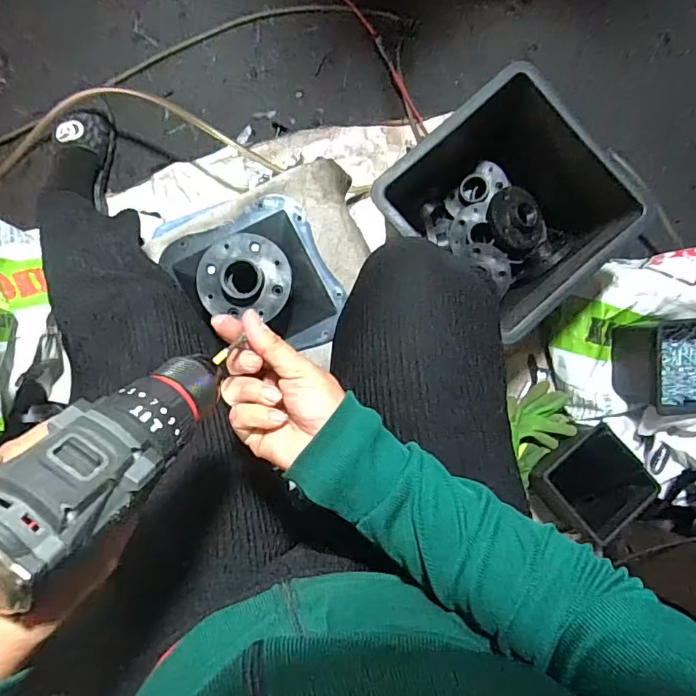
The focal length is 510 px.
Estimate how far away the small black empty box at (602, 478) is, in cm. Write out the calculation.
Edges: (560, 441), (634, 519)
True span ≈ 16.5 cm
Span in the image = √((634 - 560)² + (519 - 441)²) = 108 px
Distance = focal length × true span / span in the image = 510 × 16.5 / 108 = 77.9 cm
